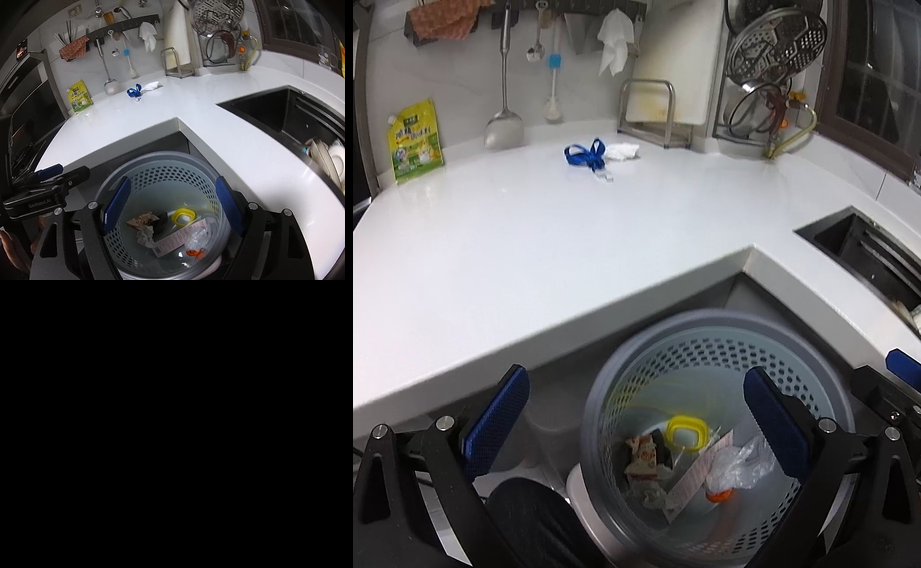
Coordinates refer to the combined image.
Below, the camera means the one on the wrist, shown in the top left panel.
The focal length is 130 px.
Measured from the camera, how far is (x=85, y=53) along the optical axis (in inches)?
19.08

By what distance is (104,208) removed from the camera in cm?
7.0

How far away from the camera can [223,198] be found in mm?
97

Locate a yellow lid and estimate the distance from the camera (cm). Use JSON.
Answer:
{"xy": [183, 216], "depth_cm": 40.8}

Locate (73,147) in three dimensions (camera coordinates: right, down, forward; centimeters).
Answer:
(-26.7, 0.1, 28.2)

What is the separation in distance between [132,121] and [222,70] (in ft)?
1.78

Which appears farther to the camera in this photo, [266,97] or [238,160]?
[266,97]

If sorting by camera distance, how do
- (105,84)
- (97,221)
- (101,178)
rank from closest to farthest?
(97,221) < (101,178) < (105,84)

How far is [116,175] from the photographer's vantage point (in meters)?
0.28

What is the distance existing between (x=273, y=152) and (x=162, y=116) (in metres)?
0.23

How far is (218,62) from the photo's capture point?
0.53 m

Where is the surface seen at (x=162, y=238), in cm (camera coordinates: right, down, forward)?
(-3.2, 26.8, 32.3)

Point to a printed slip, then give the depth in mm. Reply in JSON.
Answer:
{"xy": [179, 239], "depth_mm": 318}

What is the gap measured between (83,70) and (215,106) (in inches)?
29.75

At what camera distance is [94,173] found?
0.908 ft

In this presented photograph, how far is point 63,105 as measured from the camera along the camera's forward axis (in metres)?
0.57

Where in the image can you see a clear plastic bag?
(197, 238)

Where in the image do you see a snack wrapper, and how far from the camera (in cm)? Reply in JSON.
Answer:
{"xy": [142, 219], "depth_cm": 30.1}

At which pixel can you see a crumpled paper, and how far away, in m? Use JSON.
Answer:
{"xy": [146, 235], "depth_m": 0.285}

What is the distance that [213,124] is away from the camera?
22.2cm

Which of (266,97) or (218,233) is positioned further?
(266,97)

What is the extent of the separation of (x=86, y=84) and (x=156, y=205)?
74.9cm
